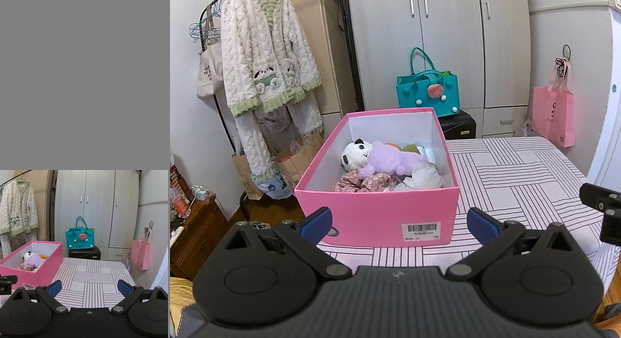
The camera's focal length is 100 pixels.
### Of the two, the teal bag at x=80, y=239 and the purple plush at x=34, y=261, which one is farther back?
The teal bag.

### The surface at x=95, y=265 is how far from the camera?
52.7 cm.

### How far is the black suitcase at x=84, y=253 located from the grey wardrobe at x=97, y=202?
63.0 cm.

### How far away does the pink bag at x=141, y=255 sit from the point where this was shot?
87.2 cm.

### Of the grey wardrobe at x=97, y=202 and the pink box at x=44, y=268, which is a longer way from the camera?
The grey wardrobe.

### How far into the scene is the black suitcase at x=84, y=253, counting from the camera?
103.7 cm.

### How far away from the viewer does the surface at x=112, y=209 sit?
105.7 cm.

